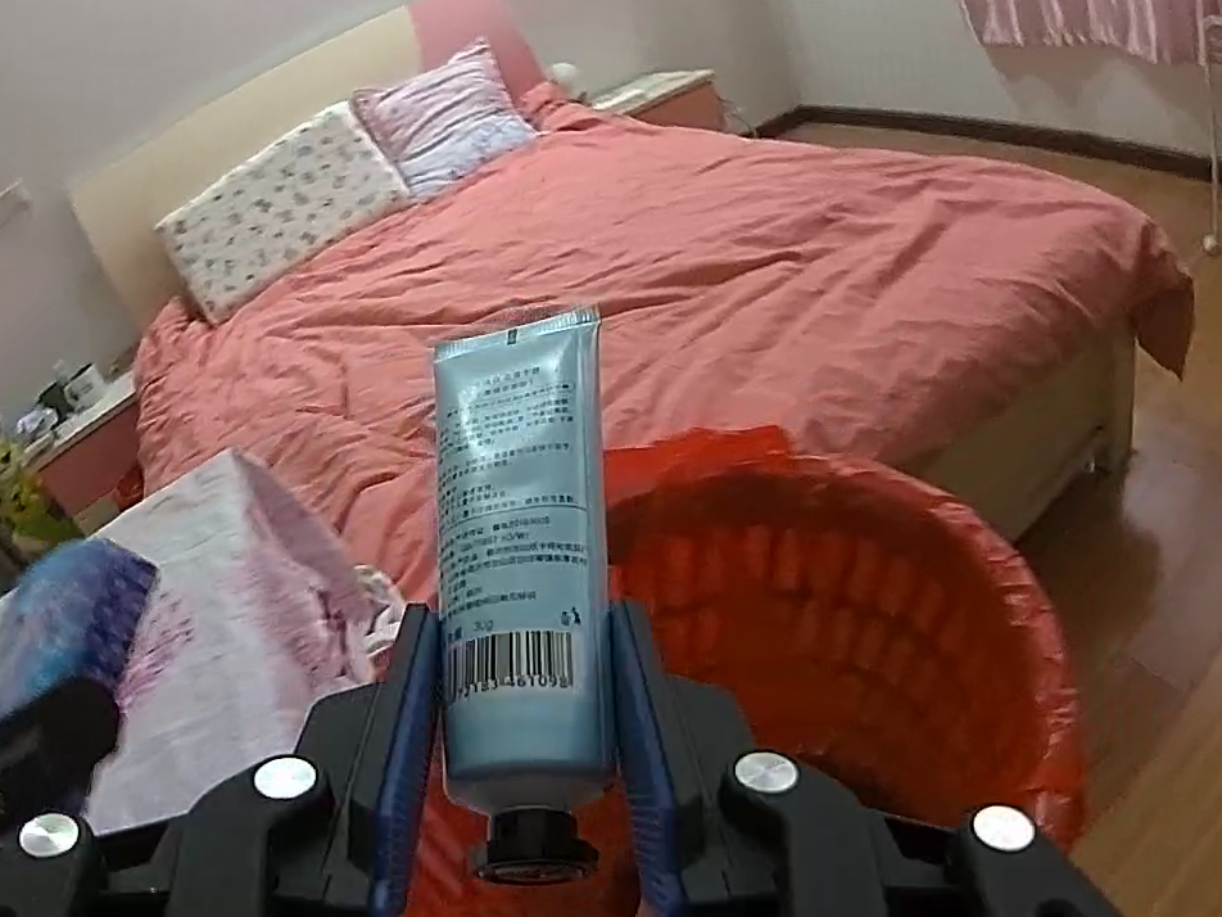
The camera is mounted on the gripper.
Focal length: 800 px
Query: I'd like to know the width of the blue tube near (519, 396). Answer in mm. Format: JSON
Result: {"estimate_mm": 25}
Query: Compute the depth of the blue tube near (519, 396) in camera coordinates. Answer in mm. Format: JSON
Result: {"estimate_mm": 141}
